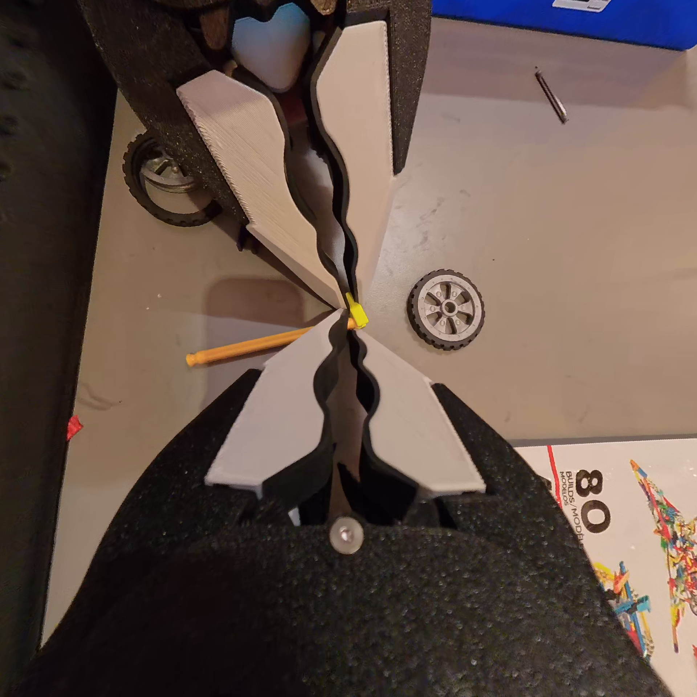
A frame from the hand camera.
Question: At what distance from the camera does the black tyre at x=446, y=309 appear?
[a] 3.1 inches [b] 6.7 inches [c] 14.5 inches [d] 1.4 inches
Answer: b

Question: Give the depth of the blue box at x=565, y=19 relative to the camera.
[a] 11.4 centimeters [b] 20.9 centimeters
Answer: b

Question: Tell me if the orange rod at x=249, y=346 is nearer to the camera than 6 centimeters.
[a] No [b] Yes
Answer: a

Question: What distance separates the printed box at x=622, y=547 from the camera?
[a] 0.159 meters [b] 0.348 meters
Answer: a

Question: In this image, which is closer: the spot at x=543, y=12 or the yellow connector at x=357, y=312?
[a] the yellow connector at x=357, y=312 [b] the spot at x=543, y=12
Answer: a

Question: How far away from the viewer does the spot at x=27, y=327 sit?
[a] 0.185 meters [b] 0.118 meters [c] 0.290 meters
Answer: b

